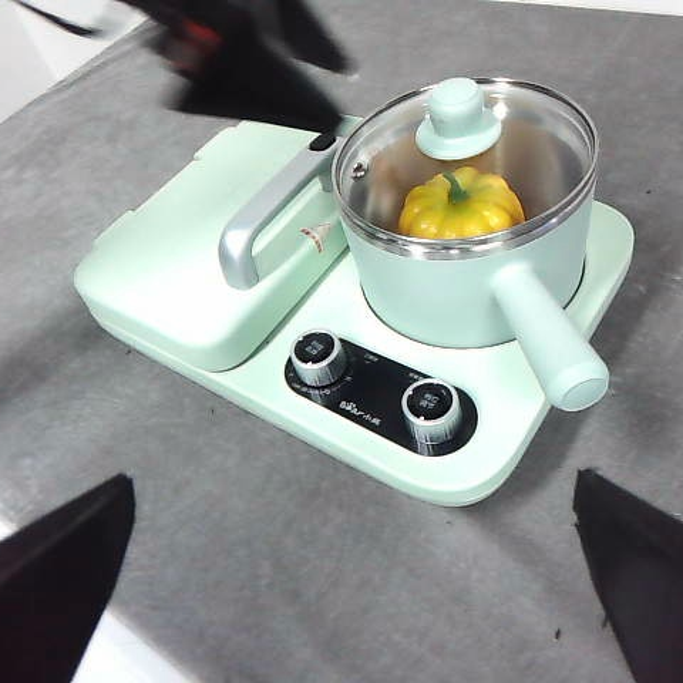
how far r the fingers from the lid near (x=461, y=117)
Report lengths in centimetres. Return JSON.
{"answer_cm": 27.7}
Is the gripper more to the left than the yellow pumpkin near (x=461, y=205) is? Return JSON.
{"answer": true}
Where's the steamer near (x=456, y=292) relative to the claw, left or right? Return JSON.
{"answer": "right"}
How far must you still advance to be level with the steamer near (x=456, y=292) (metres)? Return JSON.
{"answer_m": 0.246}
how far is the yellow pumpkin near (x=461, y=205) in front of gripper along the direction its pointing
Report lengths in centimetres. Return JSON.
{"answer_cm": 31.3}
